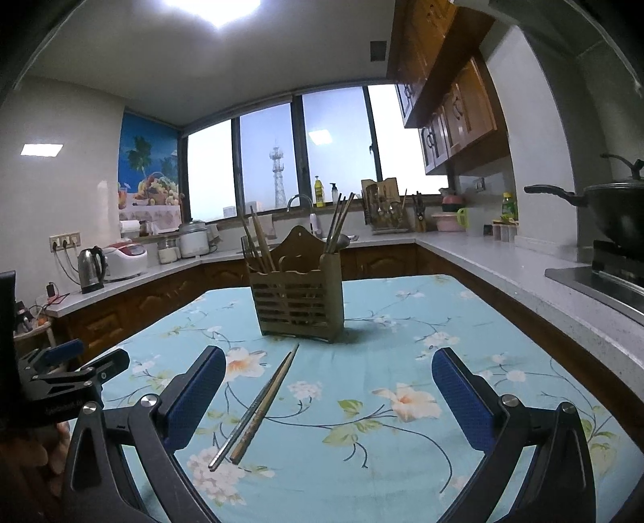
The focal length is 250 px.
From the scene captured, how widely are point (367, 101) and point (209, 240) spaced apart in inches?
76.55

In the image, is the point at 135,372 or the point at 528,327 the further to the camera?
the point at 528,327

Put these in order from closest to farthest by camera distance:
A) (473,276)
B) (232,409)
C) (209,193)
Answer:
(232,409) → (473,276) → (209,193)

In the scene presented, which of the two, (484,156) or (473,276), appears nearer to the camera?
(473,276)

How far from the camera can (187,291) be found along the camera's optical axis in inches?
56.43

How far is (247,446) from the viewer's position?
0.180 meters

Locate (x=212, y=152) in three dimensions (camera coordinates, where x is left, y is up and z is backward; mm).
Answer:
(1186, 1282, -2143)

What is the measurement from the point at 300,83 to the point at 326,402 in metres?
2.455

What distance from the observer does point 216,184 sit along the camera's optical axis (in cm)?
220.6

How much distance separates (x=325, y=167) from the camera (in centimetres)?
204.5

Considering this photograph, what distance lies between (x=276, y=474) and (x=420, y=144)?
7.281 feet

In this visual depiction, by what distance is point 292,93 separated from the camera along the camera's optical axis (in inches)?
73.80

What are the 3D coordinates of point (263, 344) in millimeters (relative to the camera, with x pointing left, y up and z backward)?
(106, -114, -395)

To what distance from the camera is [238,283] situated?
1577 millimetres

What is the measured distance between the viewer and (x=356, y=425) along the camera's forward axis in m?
0.203

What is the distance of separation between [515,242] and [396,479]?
958 millimetres

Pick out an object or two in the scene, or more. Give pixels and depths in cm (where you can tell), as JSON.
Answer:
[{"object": "stove", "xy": [609, 287]}, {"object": "slatted wooden utensil holder", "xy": [299, 300], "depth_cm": 38.8}, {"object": "light blue floral cloth", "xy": [403, 342], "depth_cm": 34.6}]

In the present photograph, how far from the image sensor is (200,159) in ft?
7.126
